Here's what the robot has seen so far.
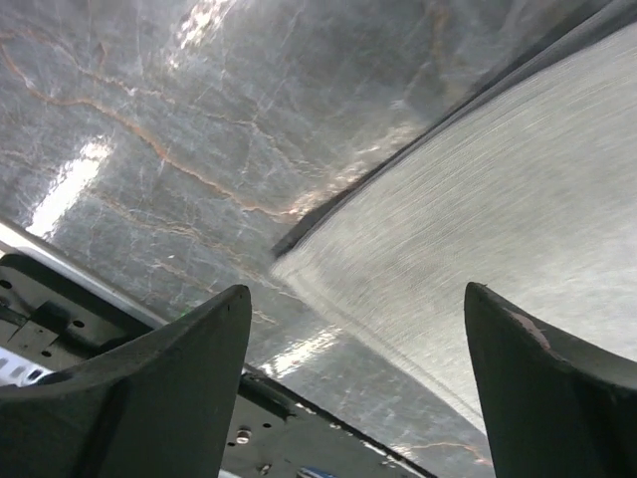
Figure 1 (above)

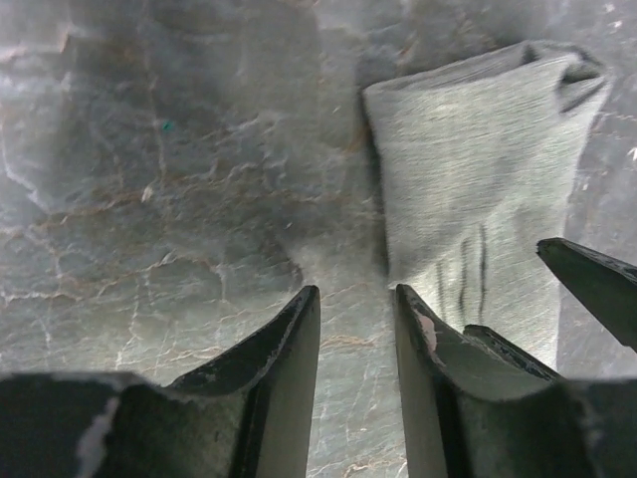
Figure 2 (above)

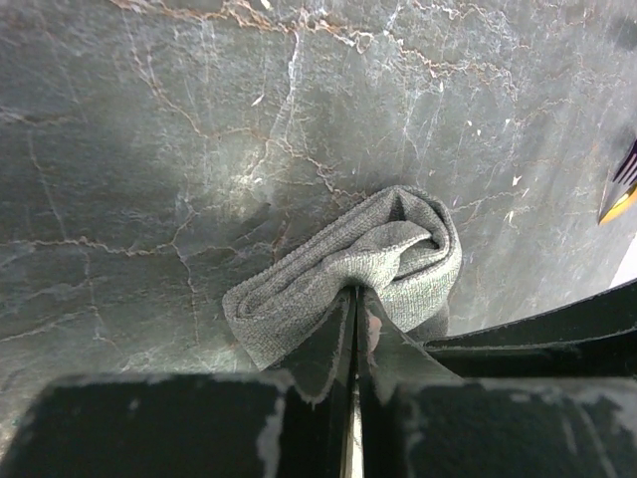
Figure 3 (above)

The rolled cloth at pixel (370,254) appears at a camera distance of 13.4 centimetres.
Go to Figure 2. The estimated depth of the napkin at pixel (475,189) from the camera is 13.2 centimetres.
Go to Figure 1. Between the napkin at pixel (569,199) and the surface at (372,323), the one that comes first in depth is the napkin at pixel (569,199).
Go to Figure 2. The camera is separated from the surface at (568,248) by 14.7 centimetres.
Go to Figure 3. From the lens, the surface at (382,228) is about 14.8 centimetres away.
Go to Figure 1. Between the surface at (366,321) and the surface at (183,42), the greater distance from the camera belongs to the surface at (366,321).
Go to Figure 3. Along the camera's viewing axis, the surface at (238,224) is 11.7 centimetres out.
